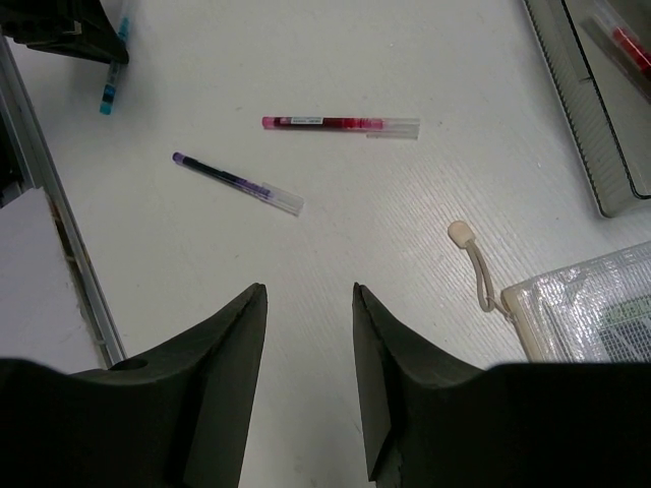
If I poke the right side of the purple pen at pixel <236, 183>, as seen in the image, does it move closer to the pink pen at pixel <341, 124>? No
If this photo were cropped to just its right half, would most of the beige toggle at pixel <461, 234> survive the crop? Yes
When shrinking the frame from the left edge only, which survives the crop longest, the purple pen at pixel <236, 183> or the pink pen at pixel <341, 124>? The pink pen
